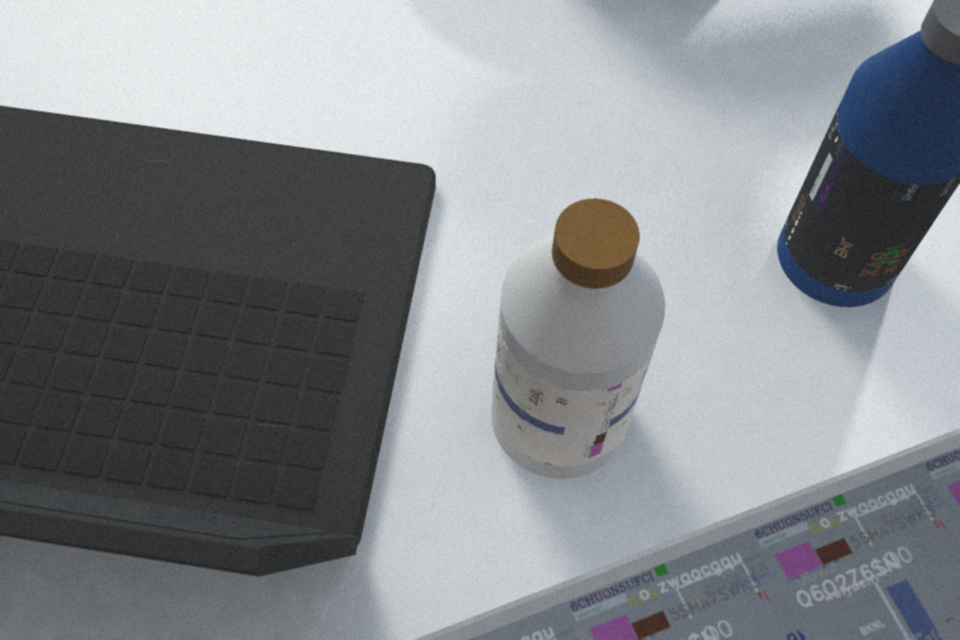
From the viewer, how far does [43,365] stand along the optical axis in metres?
0.510

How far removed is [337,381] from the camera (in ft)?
1.674

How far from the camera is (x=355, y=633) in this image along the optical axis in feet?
1.530

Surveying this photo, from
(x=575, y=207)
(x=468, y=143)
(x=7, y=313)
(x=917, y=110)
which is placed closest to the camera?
(x=575, y=207)

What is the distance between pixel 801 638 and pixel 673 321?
2.234ft

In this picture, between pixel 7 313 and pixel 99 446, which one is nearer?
pixel 99 446

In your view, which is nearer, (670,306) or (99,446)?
(99,446)

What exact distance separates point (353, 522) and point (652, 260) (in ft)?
0.666

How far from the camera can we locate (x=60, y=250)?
0.543 meters

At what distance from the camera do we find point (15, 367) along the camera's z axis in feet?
1.671

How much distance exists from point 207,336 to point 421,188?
0.131 metres

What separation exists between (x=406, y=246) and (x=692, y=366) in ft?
0.495

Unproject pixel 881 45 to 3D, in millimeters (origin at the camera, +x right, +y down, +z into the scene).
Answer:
(232, -158, 643)

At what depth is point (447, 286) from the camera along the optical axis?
553mm

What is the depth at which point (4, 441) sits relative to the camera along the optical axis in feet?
1.611

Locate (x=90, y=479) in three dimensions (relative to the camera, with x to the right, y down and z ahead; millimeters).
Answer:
(-169, 69, 484)

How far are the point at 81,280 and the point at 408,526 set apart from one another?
0.198 m

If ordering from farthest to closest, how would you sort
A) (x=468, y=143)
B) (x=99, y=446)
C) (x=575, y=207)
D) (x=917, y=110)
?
(x=468, y=143)
(x=99, y=446)
(x=917, y=110)
(x=575, y=207)

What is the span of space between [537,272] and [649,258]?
0.548ft

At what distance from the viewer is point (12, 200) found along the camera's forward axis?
557 millimetres

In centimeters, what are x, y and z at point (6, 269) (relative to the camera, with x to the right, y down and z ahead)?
(-22.7, -2.4, 53.5)

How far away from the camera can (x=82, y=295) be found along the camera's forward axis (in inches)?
20.88
